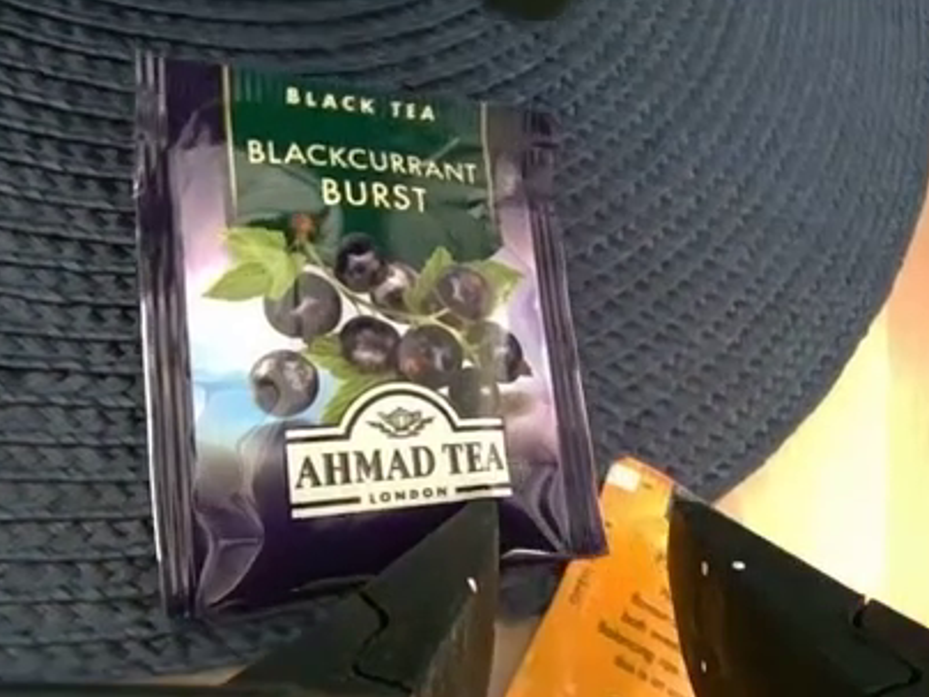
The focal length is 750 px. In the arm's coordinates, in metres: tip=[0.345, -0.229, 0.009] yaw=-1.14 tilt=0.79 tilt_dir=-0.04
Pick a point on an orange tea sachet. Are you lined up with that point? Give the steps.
Orange tea sachet: at (599, 661)
Going straight down, the gripper lands at: (552, 539)
Offset right in the picture ≈ 0.010 m
Offset up in the picture ≈ -0.018 m
Picture right, in the arm's axes = (cos(yaw), sin(yaw)) = (cos(-1.14), sin(-1.14)) = (0.418, -0.909)
Picture up, in the arm's axes = (-sin(yaw), cos(yaw)) = (0.909, 0.418)
Move = offset right * picture right + offset up * picture up = 0.010 * (0.418, -0.909) + (-0.018) * (0.909, 0.418) = (-0.012, -0.017) m
Target = tip + move = (0.345, -0.229) + (-0.012, -0.017) = (0.333, -0.246) m
Length of the move = sqrt((-0.012)^2 + (-0.017)^2) = 0.021 m
Lined up (within 0.02 m)? 0.021 >= 0.02, so no
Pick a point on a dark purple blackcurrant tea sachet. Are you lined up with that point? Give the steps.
Dark purple blackcurrant tea sachet: at (352, 355)
Going straight down, the gripper lands at: (552, 539)
Offset right in the picture ≈ -0.032 m
Offset up in the picture ≈ 0.024 m
Picture right, in the arm's axes = (cos(yaw), sin(yaw)) = (cos(-1.14), sin(-1.14)) = (0.418, -0.909)
Picture up, in the arm's axes = (-sin(yaw), cos(yaw)) = (0.909, 0.418)
Move = offset right * picture right + offset up * picture up = -0.032 * (0.418, -0.909) + 0.024 * (0.909, 0.418) = (0.008, 0.039) m
Target = tip + move = (0.345, -0.229) + (0.008, 0.039) = (0.353, -0.190) m
Length of the move = sqrt(0.008^2 + 0.039^2) = 0.040 m
Lined up (within 0.02 m)? 0.040 >= 0.02, so no
